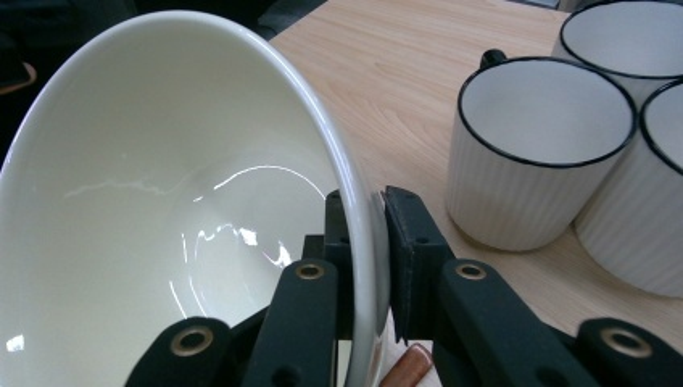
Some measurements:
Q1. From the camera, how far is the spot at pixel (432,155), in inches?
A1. About 11.9 in

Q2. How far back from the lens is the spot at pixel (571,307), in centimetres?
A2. About 21.2 cm

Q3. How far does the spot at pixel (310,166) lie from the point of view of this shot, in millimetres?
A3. About 139 mm

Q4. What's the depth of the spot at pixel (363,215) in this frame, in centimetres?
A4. About 7.3 cm

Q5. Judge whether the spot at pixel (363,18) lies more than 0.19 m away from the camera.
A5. Yes

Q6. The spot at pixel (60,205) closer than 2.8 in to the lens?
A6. No

